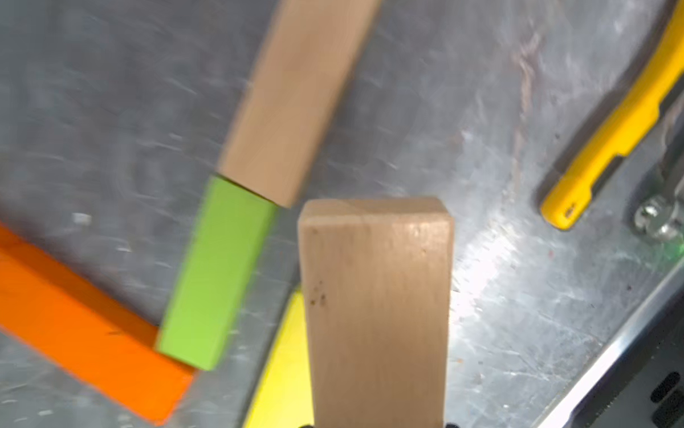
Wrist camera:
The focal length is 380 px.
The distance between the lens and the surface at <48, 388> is 20 centimeters.
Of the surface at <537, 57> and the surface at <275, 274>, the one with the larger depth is the surface at <275, 274>.
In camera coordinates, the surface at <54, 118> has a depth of 18 centimeters.
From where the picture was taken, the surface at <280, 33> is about 15 centimeters away.
